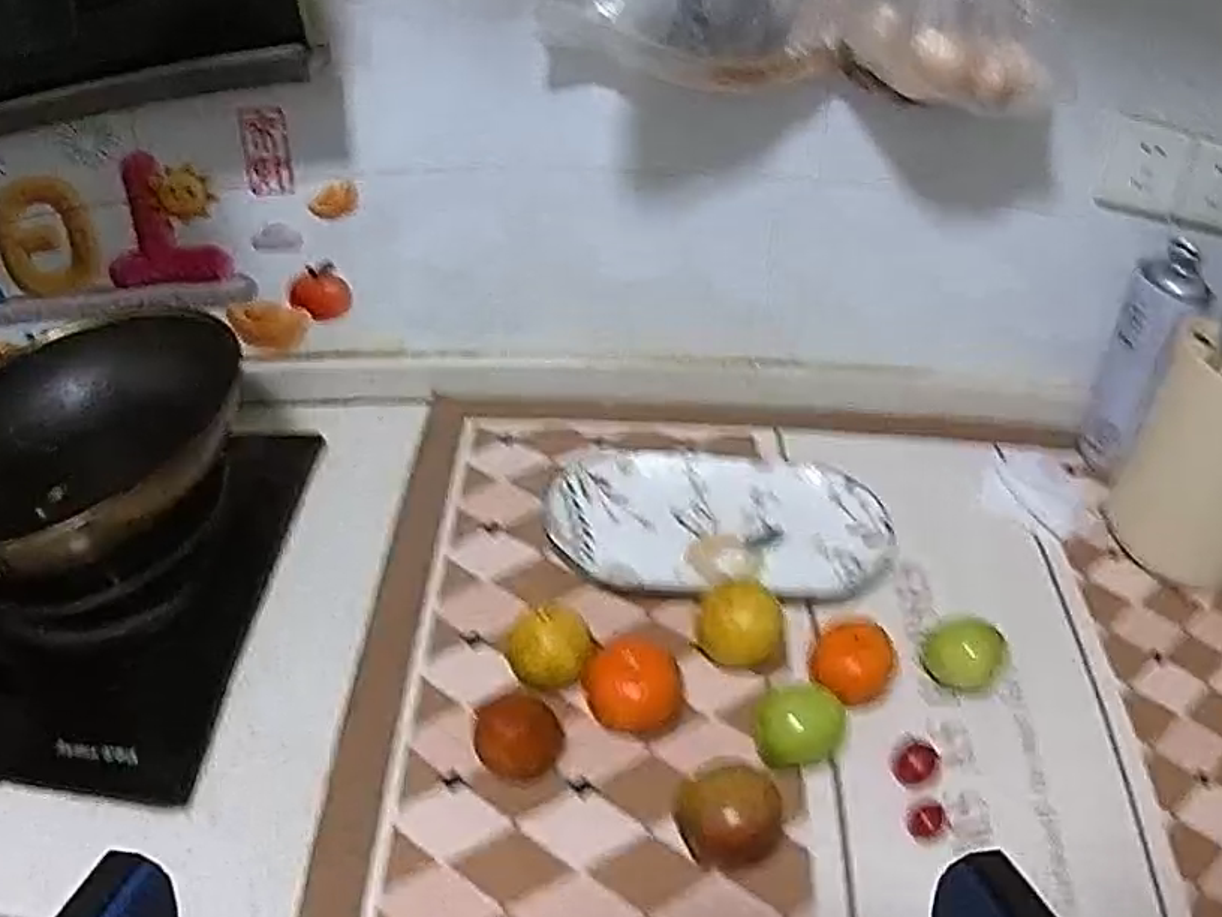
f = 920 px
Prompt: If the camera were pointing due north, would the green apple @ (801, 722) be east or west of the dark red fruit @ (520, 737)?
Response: East

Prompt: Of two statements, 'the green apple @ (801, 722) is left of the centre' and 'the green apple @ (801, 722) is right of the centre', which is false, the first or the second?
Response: The first

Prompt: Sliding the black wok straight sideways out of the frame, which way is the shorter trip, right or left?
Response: Left

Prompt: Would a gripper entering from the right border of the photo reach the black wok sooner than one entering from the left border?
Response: No

